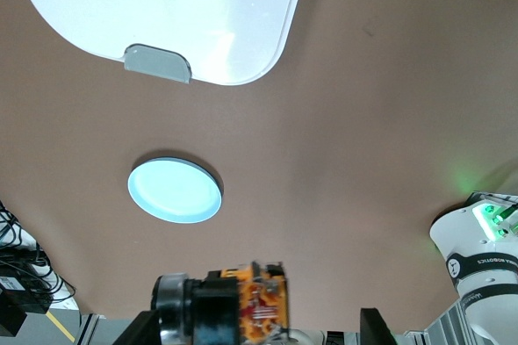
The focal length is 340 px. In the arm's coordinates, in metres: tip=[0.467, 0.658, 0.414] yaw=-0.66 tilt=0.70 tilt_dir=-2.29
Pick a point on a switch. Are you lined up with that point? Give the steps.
Switch: pixel (256, 308)
Going straight down, the gripper lands at: (285, 11)
Gap right in the image ≈ -0.004 m
Gap up in the image ≈ -0.022 m
Image right, in the arm's axes = (cos(yaw), sin(yaw)) = (cos(-0.66), sin(-0.66)) = (0.790, -0.613)
Image up, in the arm's axes = (-sin(yaw), cos(yaw)) = (0.613, 0.790)
Move = gap right · image right + gap up · image up = -0.004 · (0.790, -0.613) + (-0.022) · (0.613, 0.790) = (-0.017, -0.015) m
Goal = tip + move = (0.467, 0.658) + (-0.017, -0.015) = (0.450, 0.643) m
Length of the move = √((-0.017)² + (-0.015)²) = 0.023 m
Lined up (within 0.02 m)? 0.023 ≥ 0.02, so no
